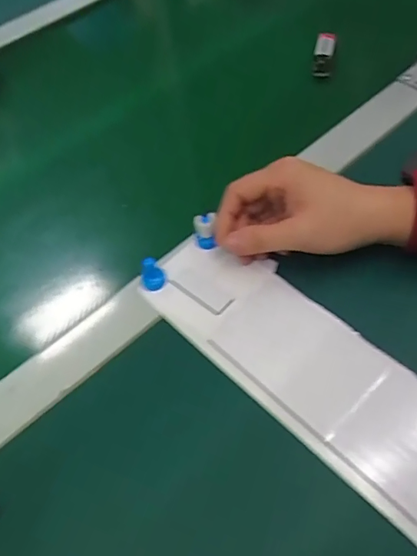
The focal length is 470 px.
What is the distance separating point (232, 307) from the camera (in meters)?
0.331

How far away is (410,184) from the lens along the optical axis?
0.329 meters

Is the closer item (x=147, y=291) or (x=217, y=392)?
(x=217, y=392)

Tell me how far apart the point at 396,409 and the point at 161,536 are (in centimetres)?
15.7

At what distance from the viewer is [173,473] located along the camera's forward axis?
277 millimetres

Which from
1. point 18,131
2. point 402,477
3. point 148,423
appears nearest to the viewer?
point 402,477

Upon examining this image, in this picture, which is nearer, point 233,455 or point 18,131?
point 233,455

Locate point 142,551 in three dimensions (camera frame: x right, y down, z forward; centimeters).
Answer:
(-3.7, 15.2, 25.2)

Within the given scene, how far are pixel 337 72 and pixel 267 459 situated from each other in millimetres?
418

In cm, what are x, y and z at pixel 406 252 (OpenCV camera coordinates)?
(14.5, -1.7, 34.5)

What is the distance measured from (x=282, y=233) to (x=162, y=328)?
0.106 meters

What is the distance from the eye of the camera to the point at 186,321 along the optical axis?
32.8cm

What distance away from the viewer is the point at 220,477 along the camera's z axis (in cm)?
27.5

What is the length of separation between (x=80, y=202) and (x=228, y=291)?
1.507 feet

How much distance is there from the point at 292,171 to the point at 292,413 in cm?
16.1

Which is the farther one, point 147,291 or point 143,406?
point 147,291

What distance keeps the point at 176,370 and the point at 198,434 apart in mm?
44

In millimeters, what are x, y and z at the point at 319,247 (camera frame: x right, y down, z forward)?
(77, -20, 326)

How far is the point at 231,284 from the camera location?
13.64 inches

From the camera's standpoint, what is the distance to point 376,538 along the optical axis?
24.6 cm

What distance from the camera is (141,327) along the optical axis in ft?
1.087

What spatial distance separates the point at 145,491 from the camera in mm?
271

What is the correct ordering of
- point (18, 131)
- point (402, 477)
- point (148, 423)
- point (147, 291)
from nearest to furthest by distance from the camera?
1. point (402, 477)
2. point (148, 423)
3. point (147, 291)
4. point (18, 131)
